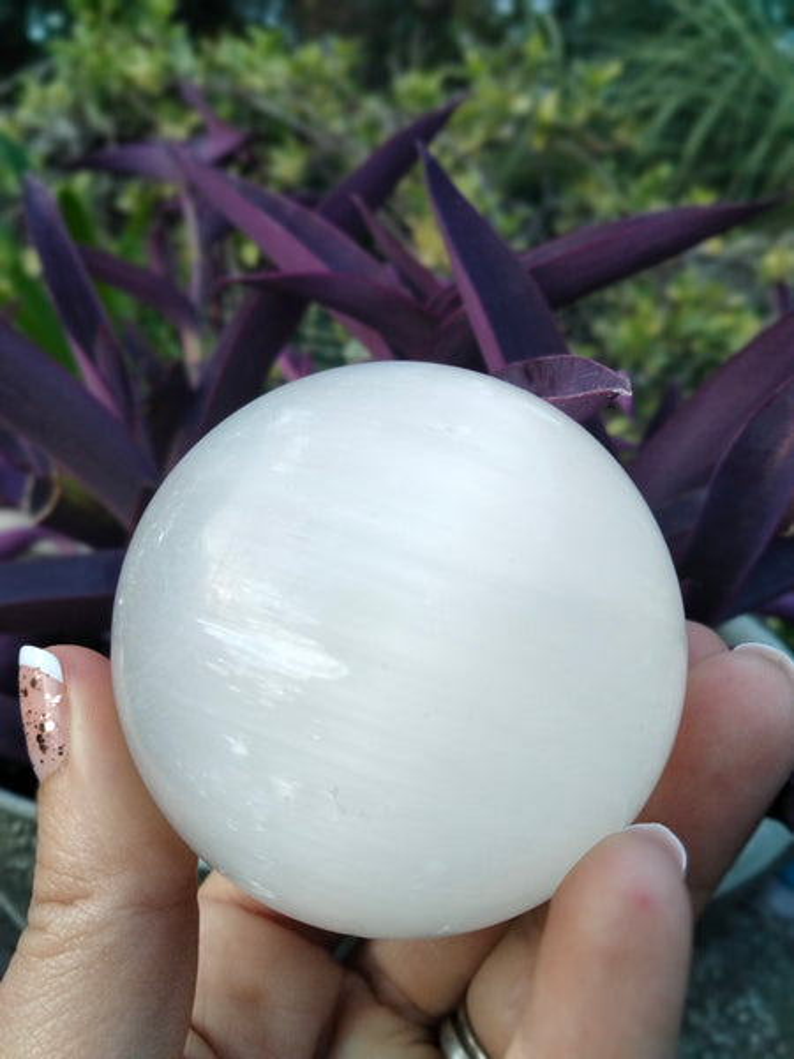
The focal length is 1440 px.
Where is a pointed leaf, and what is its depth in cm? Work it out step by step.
Location: (627, 247)
Endpoints: (535, 277), (775, 200)
Span in the image = √((775 − 535)² + (277 − 200)²) = 252 px
True span ≈ 4.9 cm
Depth = focal length × true span ÷ span in the image = 1440 × 4.9 ÷ 252 = 28.0 cm
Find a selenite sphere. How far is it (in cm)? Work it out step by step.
Location: (399, 648)
Endpoints: (378, 934), (420, 368)
Span in the image = √((420 − 378)² + (934 − 368)²) = 568 px
True span ≈ 7.9 cm
Depth = focal length × true span ÷ span in the image = 1440 × 7.9 ÷ 568 = 20.0 cm
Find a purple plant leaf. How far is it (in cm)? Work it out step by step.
Location: (330, 253)
Endpoints: (175, 450), (450, 105)
Span in the image = √((450 − 175)² + (450 − 105)²) = 441 px
True span ≈ 9.2 cm
Depth = focal length × true span ÷ span in the image = 1440 × 9.2 ÷ 441 = 30.0 cm
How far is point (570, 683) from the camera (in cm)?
19.8
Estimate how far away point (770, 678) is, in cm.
24.1
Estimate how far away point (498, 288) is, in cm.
26.2
